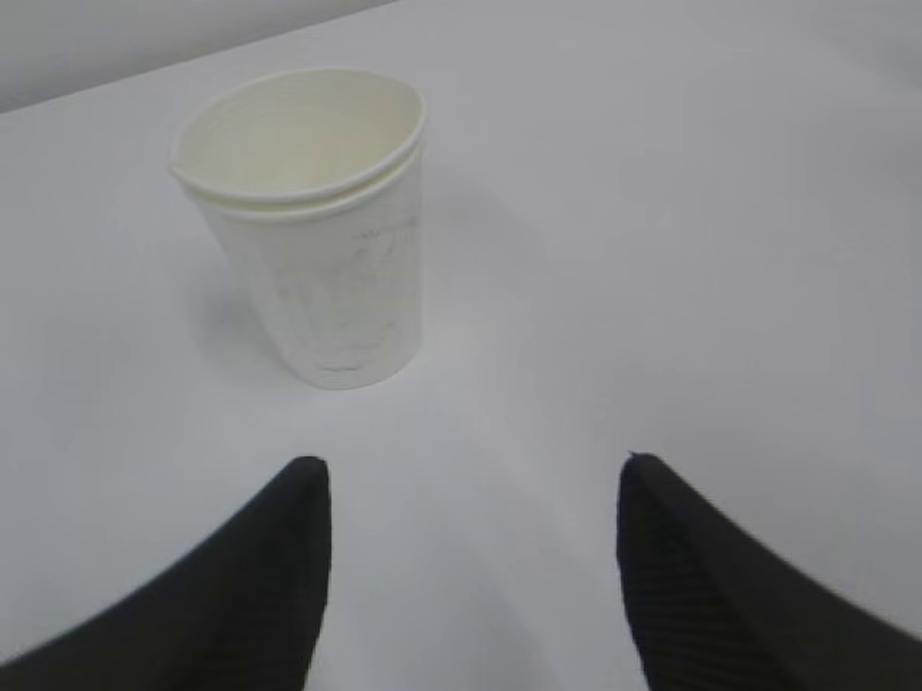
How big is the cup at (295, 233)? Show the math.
True size ≈ 9.9 cm
Edges: (294, 370), (298, 70)
Size in pixels = √((298 − 294)² + (370 − 70)²) = 300 px
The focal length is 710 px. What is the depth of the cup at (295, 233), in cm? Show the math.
Depth = focal length × true size ÷ size in pixels = 710 × 9.9 ÷ 300 = 23.4 cm
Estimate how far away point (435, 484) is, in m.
0.220
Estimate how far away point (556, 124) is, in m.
0.371
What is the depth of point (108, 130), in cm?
39.1
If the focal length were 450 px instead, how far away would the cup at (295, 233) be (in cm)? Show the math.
Depth = focal length × true size ÷ size in pixels = 450 × 9.9 ÷ 300 = 14.8 cm
